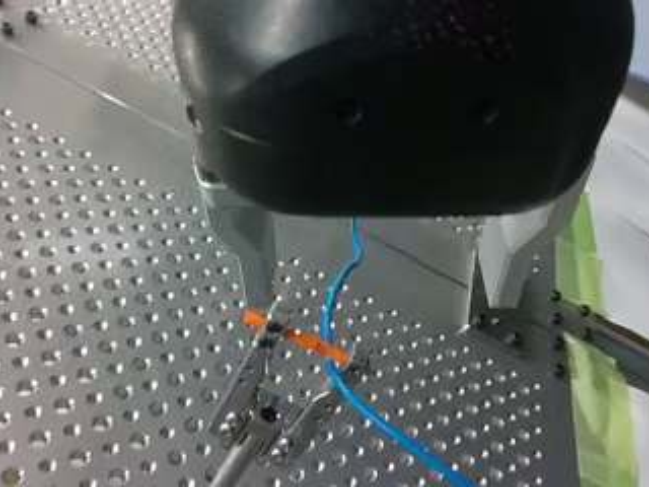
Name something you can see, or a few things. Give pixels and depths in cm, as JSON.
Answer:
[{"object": "orange-tabbed fork clip", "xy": [297, 341], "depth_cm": 17.3}]

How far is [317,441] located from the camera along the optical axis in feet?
1.118

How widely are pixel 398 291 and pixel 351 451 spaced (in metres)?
0.147

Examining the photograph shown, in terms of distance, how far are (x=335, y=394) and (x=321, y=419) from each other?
13 mm

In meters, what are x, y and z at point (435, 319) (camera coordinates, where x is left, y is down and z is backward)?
(-0.082, 0.056, -0.454)

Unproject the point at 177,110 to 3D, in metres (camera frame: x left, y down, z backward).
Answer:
(0.119, -0.108, -0.507)

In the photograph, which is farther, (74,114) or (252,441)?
(74,114)

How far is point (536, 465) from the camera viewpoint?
394 millimetres

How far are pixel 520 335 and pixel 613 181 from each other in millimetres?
411

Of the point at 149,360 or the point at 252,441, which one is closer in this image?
the point at 252,441

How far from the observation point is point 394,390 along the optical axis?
1.279ft

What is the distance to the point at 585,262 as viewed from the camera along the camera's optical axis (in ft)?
1.974

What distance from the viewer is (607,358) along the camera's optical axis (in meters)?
0.506

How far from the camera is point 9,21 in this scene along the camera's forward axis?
19.62 inches

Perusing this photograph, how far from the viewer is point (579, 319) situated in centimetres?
53.0

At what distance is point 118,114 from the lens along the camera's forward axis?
1.549 feet

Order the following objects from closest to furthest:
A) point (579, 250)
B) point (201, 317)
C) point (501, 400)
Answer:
point (201, 317) < point (501, 400) < point (579, 250)

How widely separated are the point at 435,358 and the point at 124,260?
0.216 m
